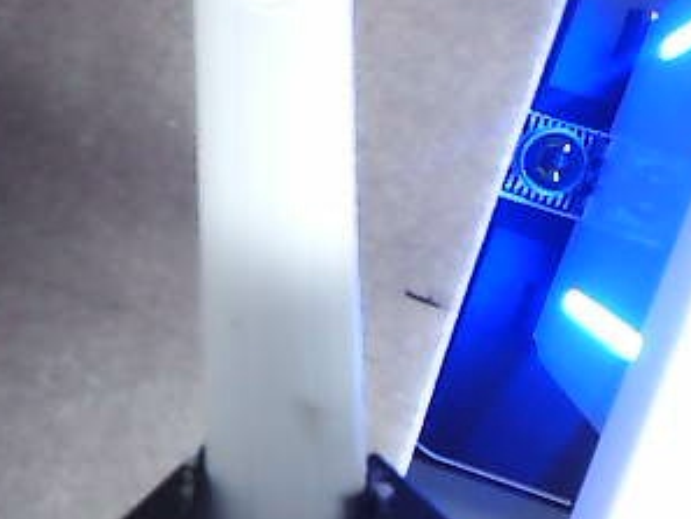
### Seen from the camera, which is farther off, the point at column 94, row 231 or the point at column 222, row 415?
point at column 94, row 231

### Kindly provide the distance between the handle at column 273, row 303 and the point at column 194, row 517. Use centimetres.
2.5

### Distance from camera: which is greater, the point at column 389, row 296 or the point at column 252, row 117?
point at column 389, row 296

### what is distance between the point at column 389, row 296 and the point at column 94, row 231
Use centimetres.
6.8

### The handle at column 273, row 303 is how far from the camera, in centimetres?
11.6

